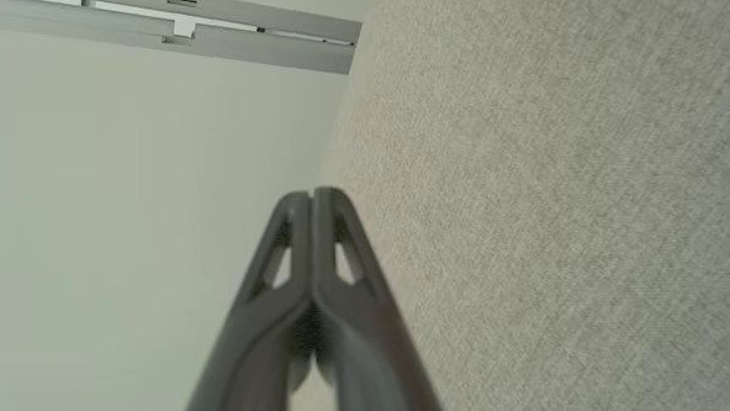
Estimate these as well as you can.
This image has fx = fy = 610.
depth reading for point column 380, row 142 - 0.35 metres
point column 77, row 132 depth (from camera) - 0.74 metres
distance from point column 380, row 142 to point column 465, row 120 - 0.09 metres
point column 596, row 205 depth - 0.19 metres
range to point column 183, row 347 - 1.04 metres
